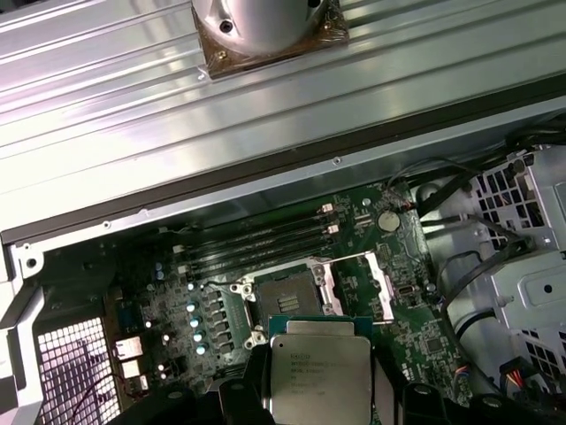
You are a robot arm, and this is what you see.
Query: Estimate the distance that separates the surface at <133, 43> and the point near <364, 285>. Answer in mm.
Result: 368
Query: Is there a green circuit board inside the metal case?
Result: Yes, there is.
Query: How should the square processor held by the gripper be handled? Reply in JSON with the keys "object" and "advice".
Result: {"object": "processor", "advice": "Hold it by its edges and avoid touching the contacts underneath."}
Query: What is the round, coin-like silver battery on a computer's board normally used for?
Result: Keeping the clock and settings powered
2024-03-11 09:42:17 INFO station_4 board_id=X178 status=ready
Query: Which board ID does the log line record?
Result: The log line records the board ID X178.
